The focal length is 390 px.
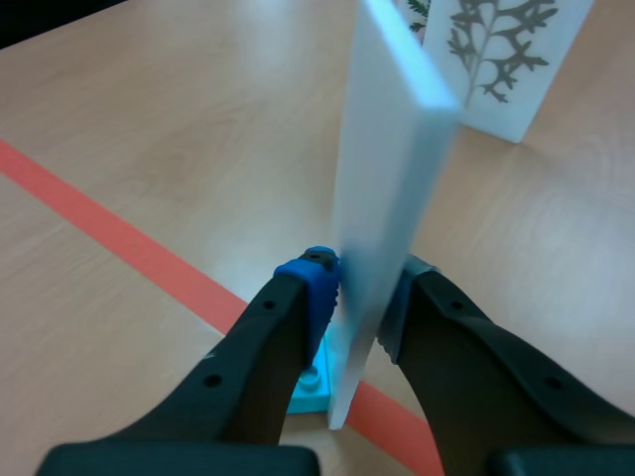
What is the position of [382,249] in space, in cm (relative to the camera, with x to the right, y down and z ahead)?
(1.2, 0.1, 7.5)

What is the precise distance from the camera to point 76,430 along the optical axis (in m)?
0.17

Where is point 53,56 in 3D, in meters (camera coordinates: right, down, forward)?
(-0.268, -0.190, 0.385)

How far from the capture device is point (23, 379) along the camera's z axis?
0.18 meters

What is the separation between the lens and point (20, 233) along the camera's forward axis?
236mm

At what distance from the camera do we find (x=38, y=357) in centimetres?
18.6

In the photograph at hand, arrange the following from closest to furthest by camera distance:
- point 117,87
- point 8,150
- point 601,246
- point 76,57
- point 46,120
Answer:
point 601,246 → point 8,150 → point 46,120 → point 117,87 → point 76,57

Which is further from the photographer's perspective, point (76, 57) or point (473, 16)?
point (76, 57)

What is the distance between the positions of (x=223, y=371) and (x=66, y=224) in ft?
0.74

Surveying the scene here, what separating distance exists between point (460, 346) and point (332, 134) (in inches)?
9.37

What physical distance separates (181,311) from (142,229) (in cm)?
6.8

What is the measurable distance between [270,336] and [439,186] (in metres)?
0.20

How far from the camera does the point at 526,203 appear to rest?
24.2 centimetres

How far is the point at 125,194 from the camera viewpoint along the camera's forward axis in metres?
0.26

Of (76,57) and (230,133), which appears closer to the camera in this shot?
(230,133)

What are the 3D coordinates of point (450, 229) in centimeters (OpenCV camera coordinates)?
(7.7, -1.0, 23.1)

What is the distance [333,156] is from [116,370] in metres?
0.19

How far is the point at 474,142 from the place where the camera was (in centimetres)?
28.3

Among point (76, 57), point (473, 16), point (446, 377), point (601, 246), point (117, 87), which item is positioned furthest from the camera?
point (76, 57)

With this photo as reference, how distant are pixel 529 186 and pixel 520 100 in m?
0.06

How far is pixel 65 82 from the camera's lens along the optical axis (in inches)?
13.80

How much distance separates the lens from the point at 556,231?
228 mm

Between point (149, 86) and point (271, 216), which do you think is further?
point (149, 86)
